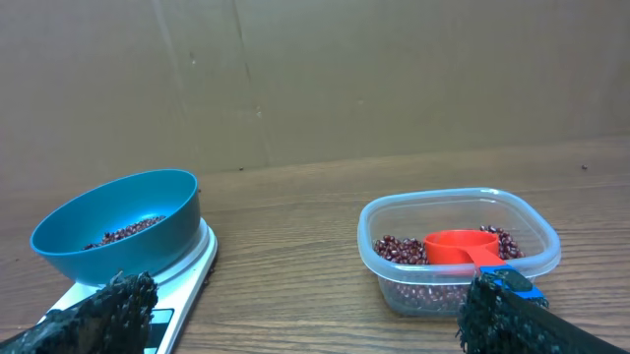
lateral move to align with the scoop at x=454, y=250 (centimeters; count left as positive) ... -11.9
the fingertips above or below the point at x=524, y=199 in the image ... below
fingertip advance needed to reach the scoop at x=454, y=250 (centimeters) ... 14.9
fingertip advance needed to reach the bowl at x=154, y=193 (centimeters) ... 30.7
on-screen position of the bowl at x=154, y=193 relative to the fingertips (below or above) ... above
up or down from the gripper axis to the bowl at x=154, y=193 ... down
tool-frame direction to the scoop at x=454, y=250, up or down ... down
